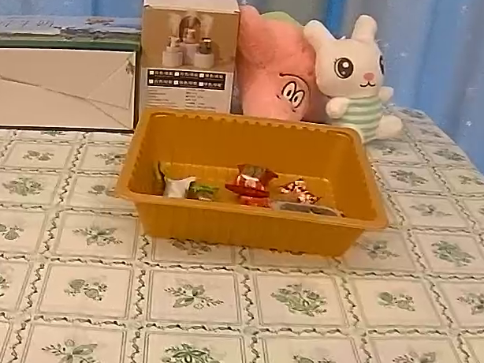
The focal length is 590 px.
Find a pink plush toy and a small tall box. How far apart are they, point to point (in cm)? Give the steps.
Pink plush toy: pixel (273, 53), depth ≈ 82.2 cm
Small tall box: pixel (189, 35), depth ≈ 78.2 cm
Offset in the image plane ≈ 12.2 cm
Depth offset = 82.2 − 78.2 = 4.0 cm
Total distance = √(offset in the image plane² + depth offset²) = √(12.2² + 4.0²) = 12.8 cm
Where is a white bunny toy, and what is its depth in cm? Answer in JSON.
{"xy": [347, 64], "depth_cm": 79.4}
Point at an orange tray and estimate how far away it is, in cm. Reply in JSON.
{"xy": [206, 146], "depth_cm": 74.5}
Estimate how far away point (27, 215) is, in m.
0.645
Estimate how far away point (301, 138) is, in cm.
73.2
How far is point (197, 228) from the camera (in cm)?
61.1
